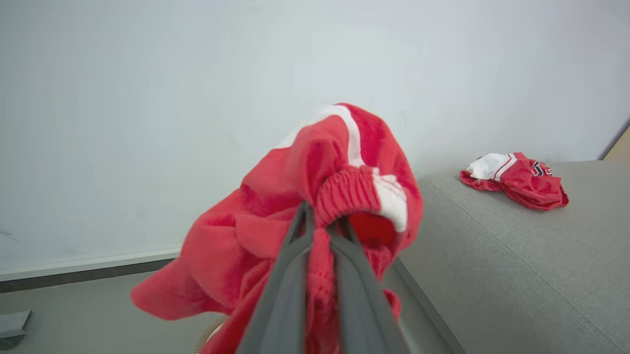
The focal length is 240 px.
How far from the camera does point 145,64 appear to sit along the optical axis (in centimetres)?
39.4

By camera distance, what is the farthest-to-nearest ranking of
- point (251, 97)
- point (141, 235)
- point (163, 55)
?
point (141, 235) > point (251, 97) > point (163, 55)

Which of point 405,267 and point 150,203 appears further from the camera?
point 405,267

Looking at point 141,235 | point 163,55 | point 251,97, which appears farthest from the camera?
point 141,235

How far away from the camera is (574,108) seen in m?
0.86

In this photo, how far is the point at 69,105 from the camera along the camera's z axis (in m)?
0.39

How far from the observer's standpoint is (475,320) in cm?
45.7

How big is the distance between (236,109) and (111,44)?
21.5 centimetres

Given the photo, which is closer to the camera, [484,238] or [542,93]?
[484,238]

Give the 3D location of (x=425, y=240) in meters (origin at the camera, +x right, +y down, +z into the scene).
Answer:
(0.262, 0.125, 0.568)

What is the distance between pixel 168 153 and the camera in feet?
1.60

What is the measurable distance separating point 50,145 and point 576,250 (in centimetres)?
94.9

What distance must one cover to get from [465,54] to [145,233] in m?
0.90

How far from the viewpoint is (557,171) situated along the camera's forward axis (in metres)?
0.63

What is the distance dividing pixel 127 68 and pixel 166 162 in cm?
18.2

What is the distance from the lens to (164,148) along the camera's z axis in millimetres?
480

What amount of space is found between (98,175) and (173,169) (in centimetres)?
13.6

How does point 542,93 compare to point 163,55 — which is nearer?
point 163,55

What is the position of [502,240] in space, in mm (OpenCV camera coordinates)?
(351, 99, 441)

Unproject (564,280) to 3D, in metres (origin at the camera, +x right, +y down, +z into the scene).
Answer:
(0.400, 0.150, 0.364)

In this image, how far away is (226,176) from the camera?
56.1 cm

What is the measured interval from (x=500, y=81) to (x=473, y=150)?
0.734 ft

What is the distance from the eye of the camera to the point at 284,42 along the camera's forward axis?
445 mm
